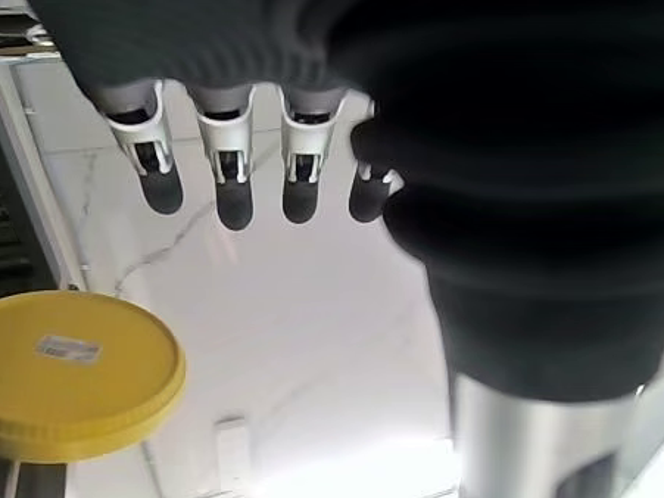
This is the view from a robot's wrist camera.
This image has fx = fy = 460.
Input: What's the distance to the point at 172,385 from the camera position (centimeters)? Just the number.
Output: 35.1
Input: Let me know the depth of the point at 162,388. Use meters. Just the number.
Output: 0.342
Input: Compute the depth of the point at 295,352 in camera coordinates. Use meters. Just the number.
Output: 0.871
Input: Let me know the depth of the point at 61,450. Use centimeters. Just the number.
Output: 27.8
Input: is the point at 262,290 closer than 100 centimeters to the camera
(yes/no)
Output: Yes.
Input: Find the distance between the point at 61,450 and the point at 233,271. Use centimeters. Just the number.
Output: 47.0
